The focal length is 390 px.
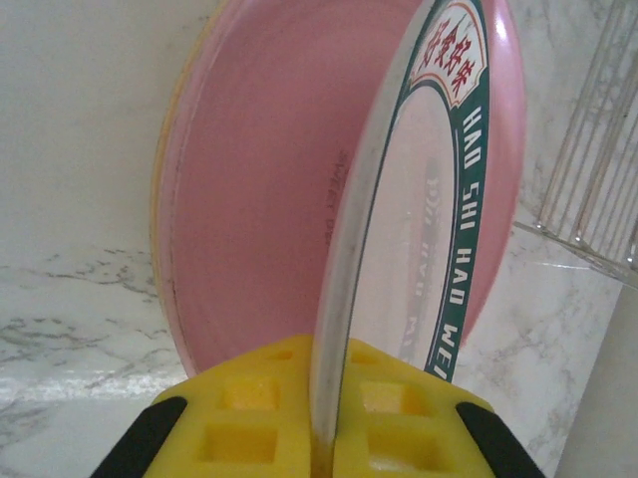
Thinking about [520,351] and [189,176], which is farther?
[520,351]

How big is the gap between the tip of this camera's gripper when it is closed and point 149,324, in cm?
7.0

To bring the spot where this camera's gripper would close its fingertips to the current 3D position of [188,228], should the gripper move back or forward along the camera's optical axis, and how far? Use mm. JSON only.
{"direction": "forward", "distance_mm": 32}

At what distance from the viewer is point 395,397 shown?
7.1cm

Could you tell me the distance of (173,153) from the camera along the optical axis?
0.398ft

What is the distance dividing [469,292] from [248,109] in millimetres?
145

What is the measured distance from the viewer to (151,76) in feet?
0.380

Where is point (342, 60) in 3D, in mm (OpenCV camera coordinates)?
(10, -68, 150)

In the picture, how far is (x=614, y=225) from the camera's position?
46.6 cm

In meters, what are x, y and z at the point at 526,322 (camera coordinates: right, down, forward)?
(0.194, 0.079, 0.359)

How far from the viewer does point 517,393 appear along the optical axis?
1.274 ft

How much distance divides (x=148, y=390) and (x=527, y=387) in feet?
1.312

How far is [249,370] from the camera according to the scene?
0.073 m

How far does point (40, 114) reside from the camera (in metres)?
0.102

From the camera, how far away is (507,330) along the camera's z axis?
33.3 cm

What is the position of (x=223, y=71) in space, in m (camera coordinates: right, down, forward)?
(-0.030, -0.053, 0.123)

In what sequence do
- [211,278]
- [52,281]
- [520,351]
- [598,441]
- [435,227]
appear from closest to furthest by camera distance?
[52,281] < [211,278] < [435,227] < [520,351] < [598,441]

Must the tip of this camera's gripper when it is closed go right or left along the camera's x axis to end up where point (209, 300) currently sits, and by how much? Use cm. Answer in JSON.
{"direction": "left", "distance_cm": 3.9}

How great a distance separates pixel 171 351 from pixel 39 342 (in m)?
0.041

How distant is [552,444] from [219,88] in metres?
0.632

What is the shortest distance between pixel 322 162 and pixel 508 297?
0.788ft

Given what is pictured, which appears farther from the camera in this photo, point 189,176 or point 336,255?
point 189,176

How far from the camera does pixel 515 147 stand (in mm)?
209

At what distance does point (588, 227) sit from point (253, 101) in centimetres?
41.4

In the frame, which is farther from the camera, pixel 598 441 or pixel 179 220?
pixel 598 441

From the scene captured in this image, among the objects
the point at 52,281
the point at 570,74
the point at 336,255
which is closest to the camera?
the point at 336,255

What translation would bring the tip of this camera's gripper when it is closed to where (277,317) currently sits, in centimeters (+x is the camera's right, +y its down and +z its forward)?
(-1.7, 0.2, 6.2)
